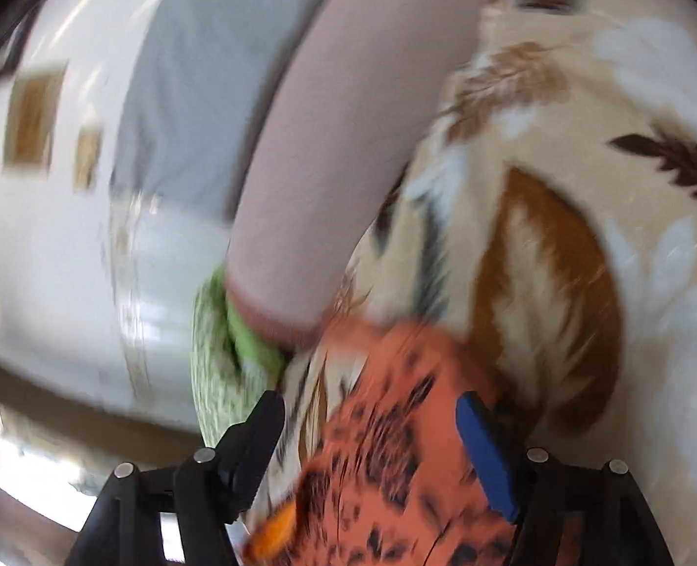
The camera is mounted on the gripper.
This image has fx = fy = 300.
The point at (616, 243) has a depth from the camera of 95 mm.
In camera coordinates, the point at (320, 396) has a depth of 389 mm.
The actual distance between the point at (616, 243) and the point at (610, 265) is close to 11 mm.
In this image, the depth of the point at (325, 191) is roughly 372 mm.
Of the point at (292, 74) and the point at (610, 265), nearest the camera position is the point at (610, 265).
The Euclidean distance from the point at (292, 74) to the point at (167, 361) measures 997 mm.
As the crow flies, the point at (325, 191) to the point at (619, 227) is 329 mm.
